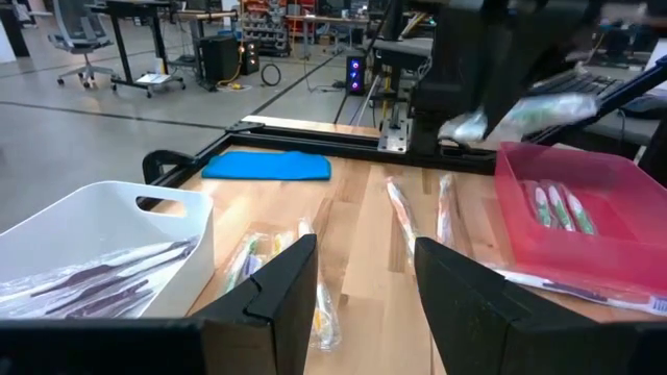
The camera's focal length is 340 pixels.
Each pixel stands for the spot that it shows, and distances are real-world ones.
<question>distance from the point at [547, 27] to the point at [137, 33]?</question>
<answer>Around 5.725 m, point to point.</answer>
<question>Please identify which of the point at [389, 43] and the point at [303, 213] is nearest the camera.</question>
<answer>I'd say the point at [303, 213].</answer>
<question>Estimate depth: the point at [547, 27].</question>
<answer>I'd say 0.171 m.</answer>
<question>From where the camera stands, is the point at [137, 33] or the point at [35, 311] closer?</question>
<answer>Looks like the point at [35, 311].</answer>
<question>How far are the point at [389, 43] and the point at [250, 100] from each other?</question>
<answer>approx 3.024 m</answer>
